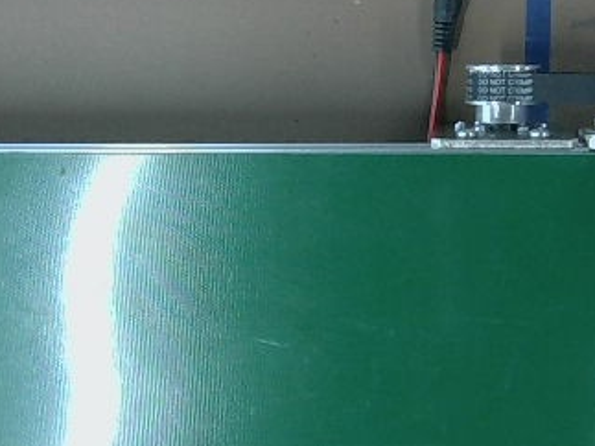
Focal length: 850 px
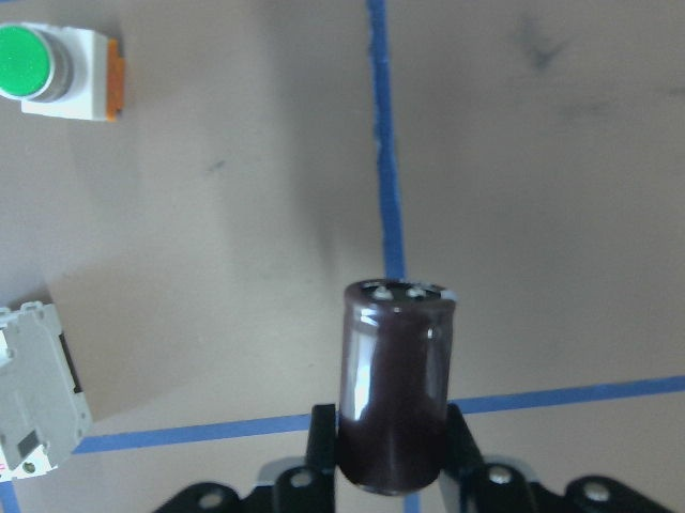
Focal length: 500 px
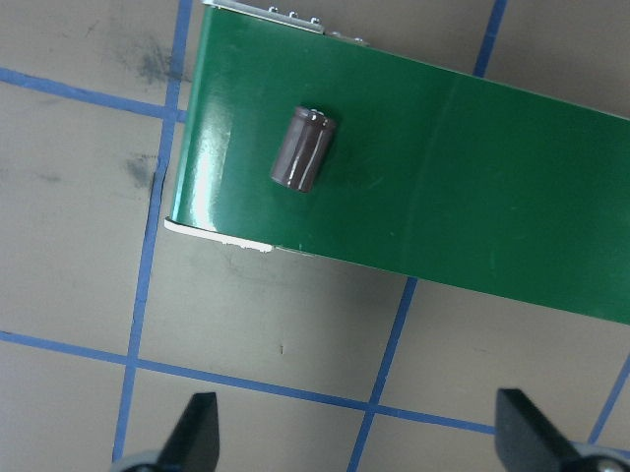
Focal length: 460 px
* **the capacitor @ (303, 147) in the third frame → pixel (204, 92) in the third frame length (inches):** 3
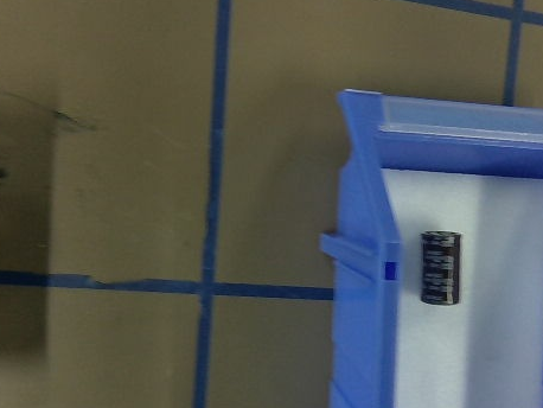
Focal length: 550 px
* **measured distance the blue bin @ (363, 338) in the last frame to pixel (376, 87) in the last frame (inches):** 8
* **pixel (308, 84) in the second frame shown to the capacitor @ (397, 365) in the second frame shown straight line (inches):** 6
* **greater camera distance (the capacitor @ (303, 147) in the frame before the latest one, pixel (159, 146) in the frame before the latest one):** pixel (159, 146) in the frame before the latest one
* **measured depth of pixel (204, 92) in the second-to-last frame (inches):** 12
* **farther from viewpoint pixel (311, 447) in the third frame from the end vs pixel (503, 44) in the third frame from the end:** pixel (503, 44) in the third frame from the end
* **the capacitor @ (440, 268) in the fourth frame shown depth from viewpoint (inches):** 16
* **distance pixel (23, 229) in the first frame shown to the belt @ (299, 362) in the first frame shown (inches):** 4
